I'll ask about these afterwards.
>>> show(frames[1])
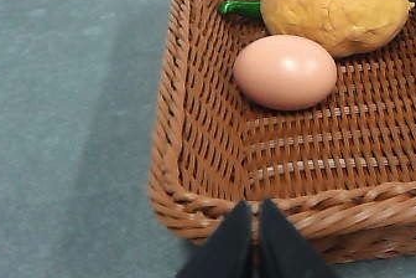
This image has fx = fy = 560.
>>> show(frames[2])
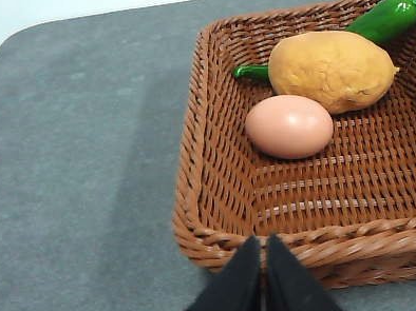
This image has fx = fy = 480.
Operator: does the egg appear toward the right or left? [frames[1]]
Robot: right
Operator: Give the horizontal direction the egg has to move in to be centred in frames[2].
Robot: left
